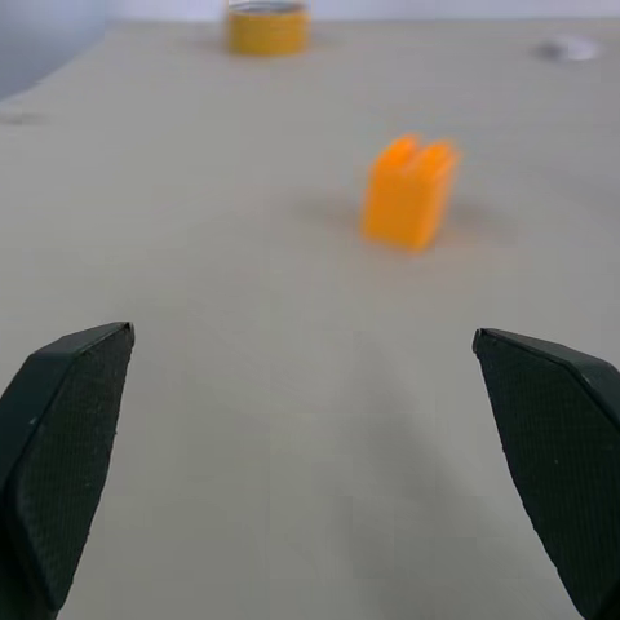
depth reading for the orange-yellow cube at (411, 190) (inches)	9
